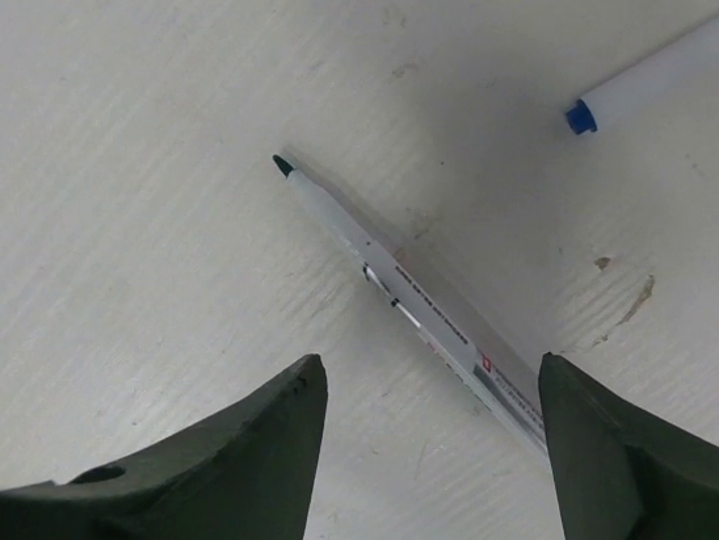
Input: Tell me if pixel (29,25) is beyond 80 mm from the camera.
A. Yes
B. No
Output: A
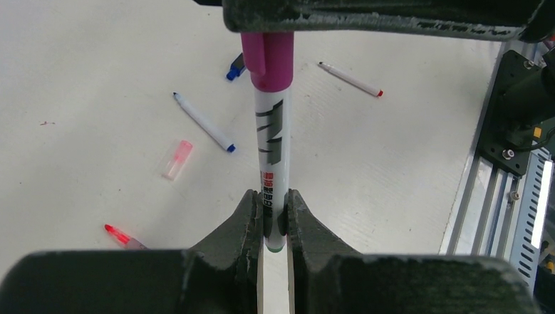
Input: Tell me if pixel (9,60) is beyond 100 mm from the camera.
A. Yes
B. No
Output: A
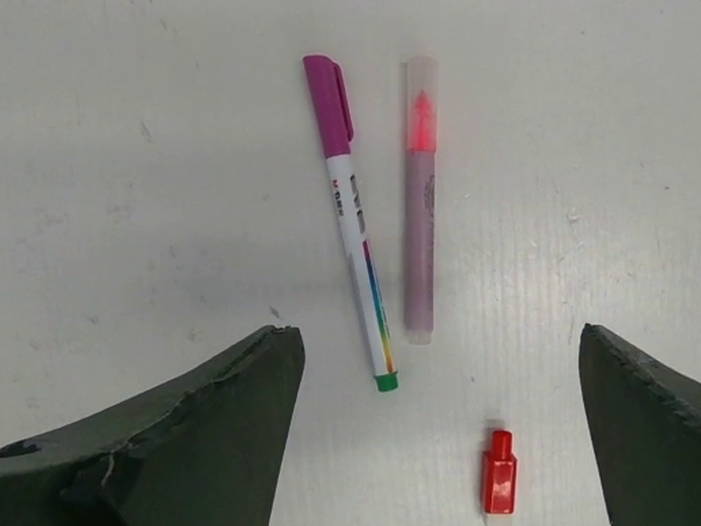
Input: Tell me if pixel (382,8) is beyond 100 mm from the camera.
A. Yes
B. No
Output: A
